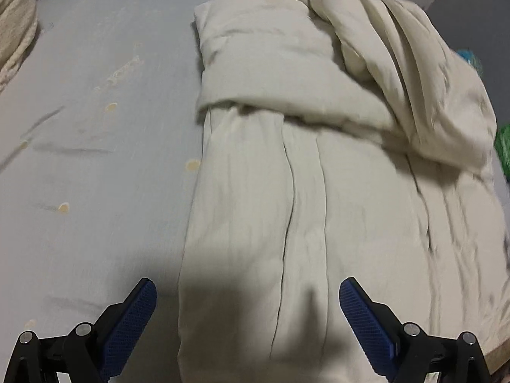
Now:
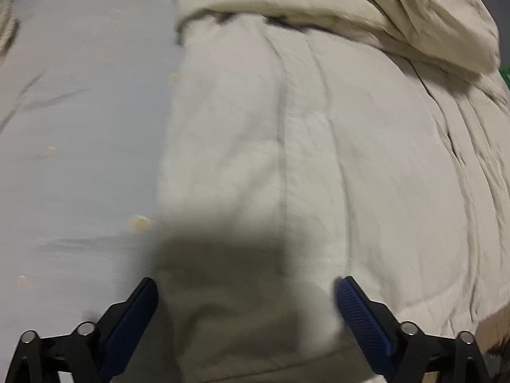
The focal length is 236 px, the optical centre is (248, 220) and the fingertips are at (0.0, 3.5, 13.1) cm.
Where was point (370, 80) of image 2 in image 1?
[366, 187]
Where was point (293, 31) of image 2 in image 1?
[306, 130]
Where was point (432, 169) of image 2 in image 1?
[406, 272]
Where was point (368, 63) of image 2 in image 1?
[368, 167]
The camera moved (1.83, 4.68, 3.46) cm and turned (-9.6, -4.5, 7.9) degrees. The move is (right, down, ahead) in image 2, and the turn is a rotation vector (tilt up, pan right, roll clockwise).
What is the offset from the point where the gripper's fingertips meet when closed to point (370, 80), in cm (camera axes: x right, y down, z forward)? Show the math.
Same point in image 1: (366, 187)
Lens distortion: too large to triangulate
Depth by eye ≈ 18.6 cm
Right of the camera ≈ 12.5 cm
Down from the camera ≈ -14.3 cm
From the fingertips = (right, down, depth) − fingertips = (12.5, -14.3, 18.6) − (0.0, 3.5, 13.1) = (12.5, -17.8, 5.5) cm
Between the fingers? no
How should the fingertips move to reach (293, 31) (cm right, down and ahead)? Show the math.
Same point in image 1: (306, 130)
Lens distortion: too large to triangulate
Depth by eye ≈ 17.5 cm
Right of the camera ≈ 4.5 cm
Down from the camera ≈ -18.8 cm
From the fingertips = (right, down, depth) − fingertips = (4.5, -18.8, 17.5) − (0.0, 3.5, 13.1) = (4.5, -22.3, 4.4) cm
Between the fingers? no
